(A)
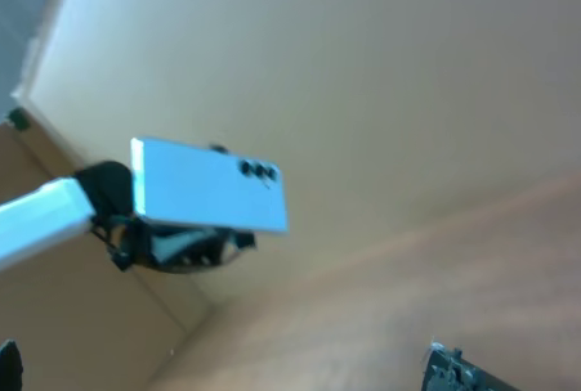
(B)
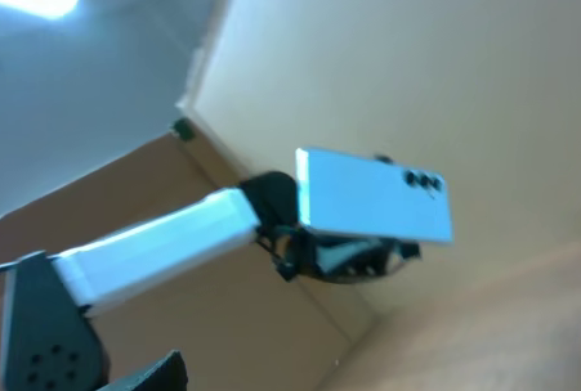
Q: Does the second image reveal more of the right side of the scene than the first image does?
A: no
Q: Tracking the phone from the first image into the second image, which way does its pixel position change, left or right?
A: right
